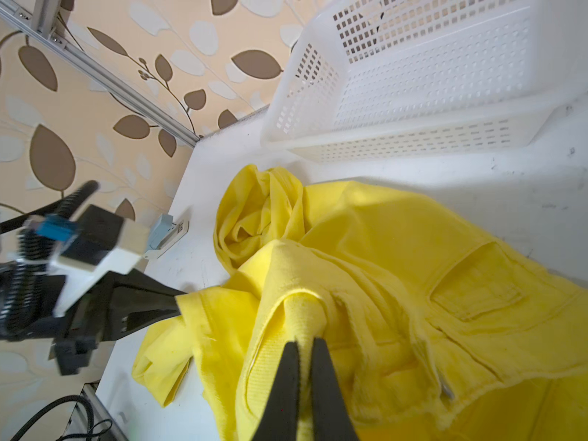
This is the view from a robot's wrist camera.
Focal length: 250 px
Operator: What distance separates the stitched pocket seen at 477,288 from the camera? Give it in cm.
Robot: It's 21.6 cm away.
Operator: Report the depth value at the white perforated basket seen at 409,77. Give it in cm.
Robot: It's about 37.8 cm away.
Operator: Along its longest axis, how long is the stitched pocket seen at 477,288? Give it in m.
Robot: 0.066 m.
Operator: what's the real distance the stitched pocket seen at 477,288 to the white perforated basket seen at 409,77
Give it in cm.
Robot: About 30.4 cm.
